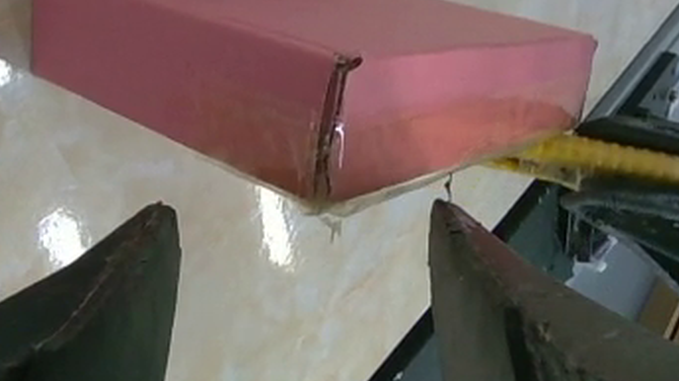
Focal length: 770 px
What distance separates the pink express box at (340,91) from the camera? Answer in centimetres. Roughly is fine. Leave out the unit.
12
